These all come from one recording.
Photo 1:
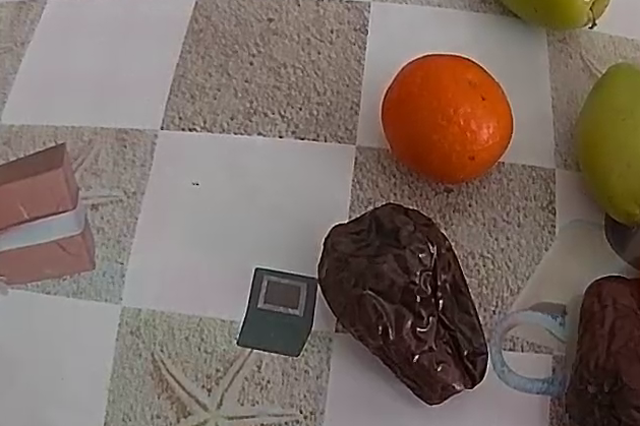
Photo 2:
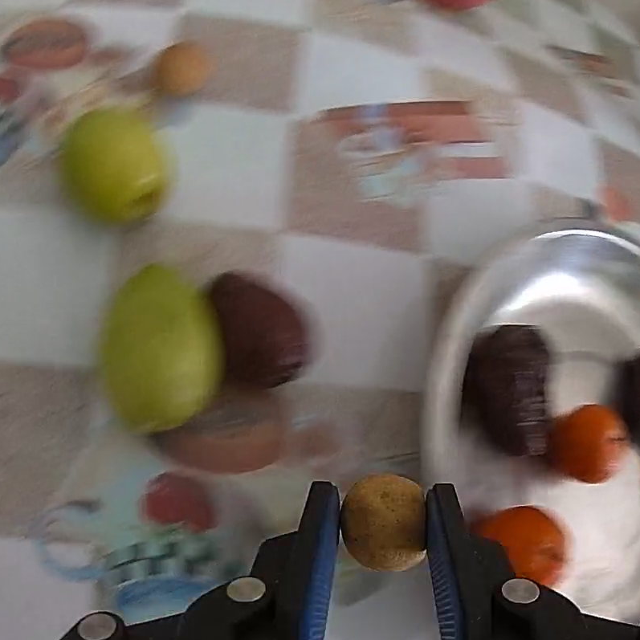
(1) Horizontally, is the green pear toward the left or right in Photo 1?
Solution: right
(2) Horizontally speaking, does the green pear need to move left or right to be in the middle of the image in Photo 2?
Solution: right
